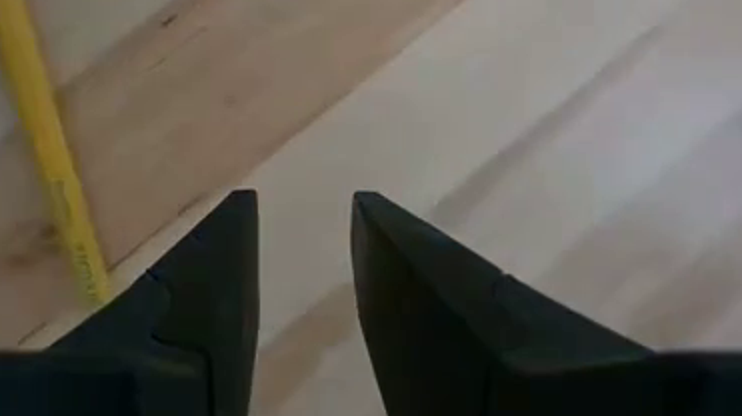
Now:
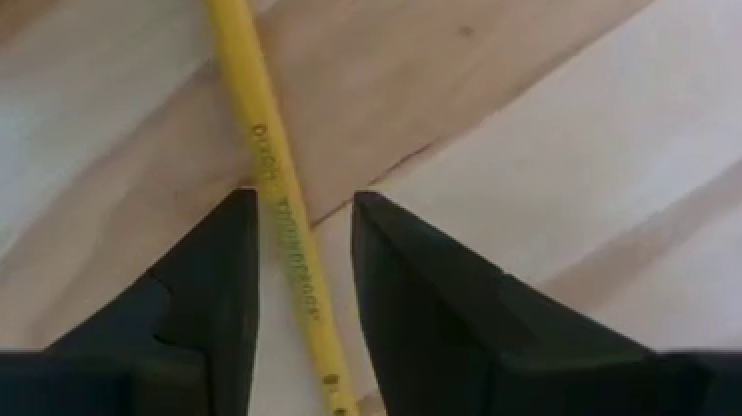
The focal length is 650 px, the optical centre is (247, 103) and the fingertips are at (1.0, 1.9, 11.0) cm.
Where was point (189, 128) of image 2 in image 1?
out of view
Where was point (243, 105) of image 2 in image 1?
[43, 162]
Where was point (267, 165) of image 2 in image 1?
[65, 214]
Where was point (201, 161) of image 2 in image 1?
[9, 213]
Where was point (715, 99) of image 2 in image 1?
[423, 147]
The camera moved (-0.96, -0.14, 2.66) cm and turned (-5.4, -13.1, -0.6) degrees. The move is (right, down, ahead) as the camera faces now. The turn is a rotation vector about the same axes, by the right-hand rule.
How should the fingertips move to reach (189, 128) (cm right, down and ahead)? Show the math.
In image 1: out of view, so can't triangulate
Estimated depth ≈ 12.0 cm
Right of the camera = (x - centre x) × depth / focal length = (189 - 247) × 12.0 / 650 = -1.1 cm
Down from the camera = (y - centre y) × depth / focal length = (128 - 103) × 12.0 / 650 = 0.5 cm
From the fingertips = (right, down, depth) - fingertips = (-1.1, 0.5, 12.0) - (1.0, 1.9, 11.0) = (-2.1, -1.4, 1.0) cm
Is that point where the fingertips would close? maybe
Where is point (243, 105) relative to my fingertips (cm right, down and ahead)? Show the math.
In image 1: (43, 162)
Lens distortion: small
With the camera's turn undone = (43, 162) rotated by (5.4, 13.1, 0.6) degrees = (198, 98)
Parallax in x = 198 - 243 = -45 px
Pixels from centre = 198 - 247 = -49 px
Depth = (focal length × move right - pixels from centre × move ahead) / parallax = (650 × (-0.96) - (-49) × 2.66) / (-45) = (-624 - (-130.34)) / (-45) = -493.66 / (-45) = 11.0 cm
Right of the camera = (x - centre x) × depth / focal length = (243 - 247) × 11.0 / 650 = -0.1 cm
Down from the camera = (y - centre y) × depth / focal length = (105 - 103) × 11.0 / 650 = 0.0 cm
From the fingertips = (right, down, depth) - fingertips = (-0.1, 0.0, 11.0) - (1.0, 1.9, 11.0) = (-1.1, -1.9, 0.0) cm
Is that point where the fingertips would close? maybe
